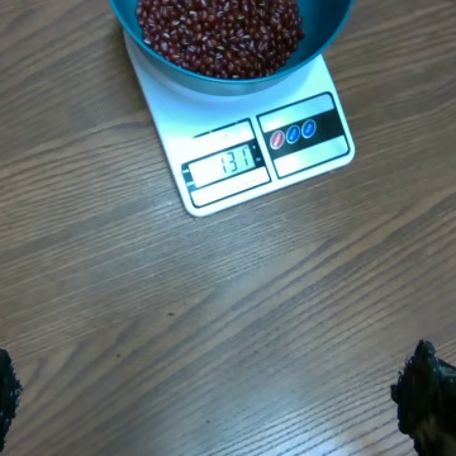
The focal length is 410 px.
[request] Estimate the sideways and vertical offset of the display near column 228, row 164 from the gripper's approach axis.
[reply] Right 1.0 cm; down 2.8 cm
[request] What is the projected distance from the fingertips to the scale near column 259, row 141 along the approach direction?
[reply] 26.6 cm
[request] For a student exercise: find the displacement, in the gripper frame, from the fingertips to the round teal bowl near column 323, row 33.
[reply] Right 7.5 cm; up 6.9 cm; forward 24.7 cm
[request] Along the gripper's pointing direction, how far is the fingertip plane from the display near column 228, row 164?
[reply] 25.5 cm
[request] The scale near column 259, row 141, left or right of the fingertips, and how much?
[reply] Right 3.5 cm
